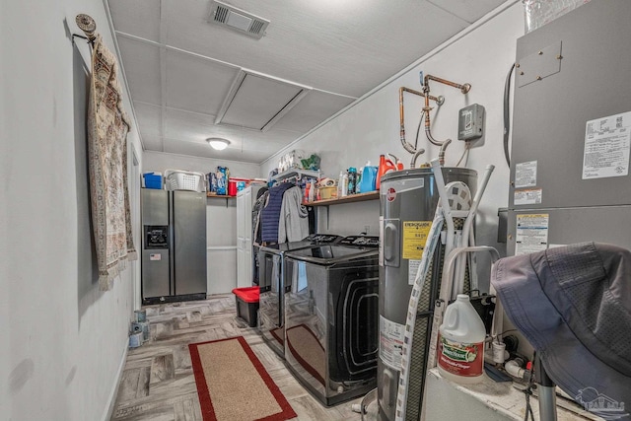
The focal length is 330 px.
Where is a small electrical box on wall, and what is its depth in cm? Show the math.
Pixel: (470, 122)
Edge pixels: (465, 140), (475, 104)
Apparent size = √((475 − 465)² + (140 − 104)²) = 37 px
True size ≈ 20.6 cm
Depth = focal length × true size ÷ apparent size = 330 × 20.6 ÷ 37 = 183.7 cm
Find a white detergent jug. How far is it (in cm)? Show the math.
Pixel: (461, 343)
Edge pixels: (460, 294), (461, 383)
Apparent size = √((461 − 460)² + (383 − 294)²) = 89 px
True size ≈ 31.9 cm
Depth = focal length × true size ÷ apparent size = 330 × 31.9 ÷ 89 = 118.3 cm
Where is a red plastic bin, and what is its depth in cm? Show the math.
Pixel: (247, 304)
Edge pixels: (245, 287), (249, 326)
Apparent size = √((249 − 245)² + (326 − 287)²) = 39 px
True size ≈ 40.3 cm
Depth = focal length × true size ÷ apparent size = 330 × 40.3 ÷ 39 = 341.0 cm
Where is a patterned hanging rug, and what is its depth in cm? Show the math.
Pixel: (107, 168)
Edge pixels: (98, 34), (111, 286)
Apparent size = √((111 − 98)² + (286 − 34)²) = 252 px
True size ≈ 113.7 cm
Depth = focal length × true size ÷ apparent size = 330 × 113.7 ÷ 252 = 148.9 cm
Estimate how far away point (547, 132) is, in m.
1.198
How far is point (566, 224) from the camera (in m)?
1.146
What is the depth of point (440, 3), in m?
1.681
